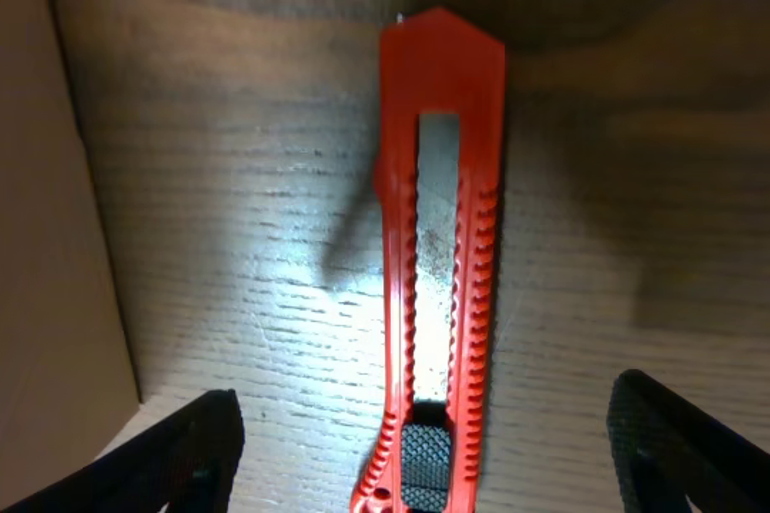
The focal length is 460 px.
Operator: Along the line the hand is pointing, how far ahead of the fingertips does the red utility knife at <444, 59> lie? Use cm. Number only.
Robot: 2.1
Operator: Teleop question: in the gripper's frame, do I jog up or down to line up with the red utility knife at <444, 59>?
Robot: up
